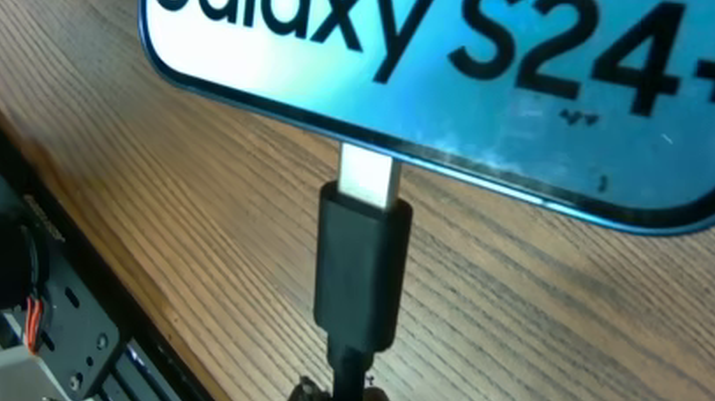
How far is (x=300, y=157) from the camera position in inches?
11.80

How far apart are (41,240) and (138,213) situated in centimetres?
6.5

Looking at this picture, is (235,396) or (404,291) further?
(235,396)

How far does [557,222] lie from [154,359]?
9.42 inches

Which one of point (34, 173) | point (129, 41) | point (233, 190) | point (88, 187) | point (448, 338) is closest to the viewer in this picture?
point (448, 338)

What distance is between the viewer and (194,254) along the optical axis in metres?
0.34

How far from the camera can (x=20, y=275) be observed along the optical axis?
34.1 centimetres

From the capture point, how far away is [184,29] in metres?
0.07

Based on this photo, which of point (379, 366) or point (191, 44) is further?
point (379, 366)

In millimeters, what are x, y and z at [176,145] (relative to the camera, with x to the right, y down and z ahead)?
(-107, -33, 338)

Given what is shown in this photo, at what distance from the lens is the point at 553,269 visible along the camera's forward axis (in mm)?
244

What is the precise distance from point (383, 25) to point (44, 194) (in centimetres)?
39.4

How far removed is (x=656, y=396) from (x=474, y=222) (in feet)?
0.33

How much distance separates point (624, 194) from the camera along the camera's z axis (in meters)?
0.05

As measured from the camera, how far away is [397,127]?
0.204 ft

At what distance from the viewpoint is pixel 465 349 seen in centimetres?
26.4

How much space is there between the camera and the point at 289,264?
306 millimetres

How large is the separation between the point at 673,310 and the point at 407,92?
0.21 meters

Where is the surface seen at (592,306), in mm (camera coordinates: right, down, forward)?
(98, 44, 238)

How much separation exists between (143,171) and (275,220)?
102 mm

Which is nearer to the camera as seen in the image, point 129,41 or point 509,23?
point 509,23

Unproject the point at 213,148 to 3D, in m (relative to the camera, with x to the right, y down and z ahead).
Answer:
(-0.082, -0.030, 0.326)

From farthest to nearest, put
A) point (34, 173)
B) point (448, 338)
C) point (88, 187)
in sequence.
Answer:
1. point (34, 173)
2. point (88, 187)
3. point (448, 338)
